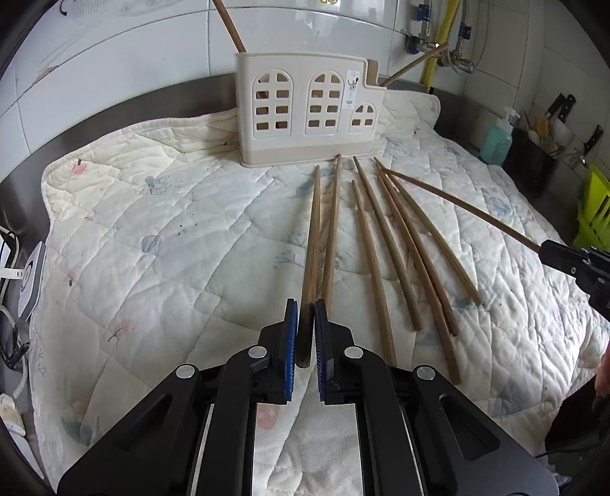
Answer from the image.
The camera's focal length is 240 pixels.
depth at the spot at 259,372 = 7.4 cm
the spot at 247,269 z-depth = 17.0 cm
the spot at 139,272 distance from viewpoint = 15.9 cm
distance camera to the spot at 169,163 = 27.1 cm
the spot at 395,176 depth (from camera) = 28.1 cm
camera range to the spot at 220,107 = 26.6 cm
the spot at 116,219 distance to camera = 19.8 cm
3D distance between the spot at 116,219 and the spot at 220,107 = 19.9 cm
